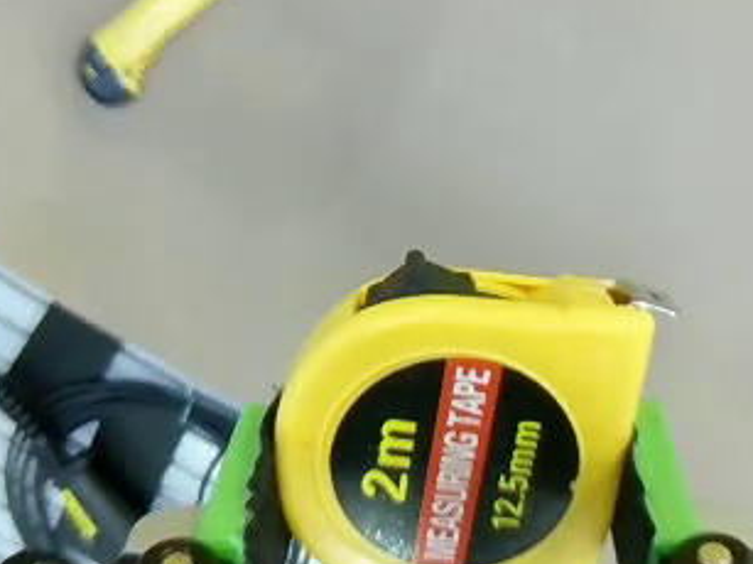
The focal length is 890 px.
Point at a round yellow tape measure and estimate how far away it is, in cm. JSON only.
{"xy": [462, 440], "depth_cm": 12.9}
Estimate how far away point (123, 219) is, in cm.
45.4
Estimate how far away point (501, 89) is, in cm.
44.8
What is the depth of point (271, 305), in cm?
45.8
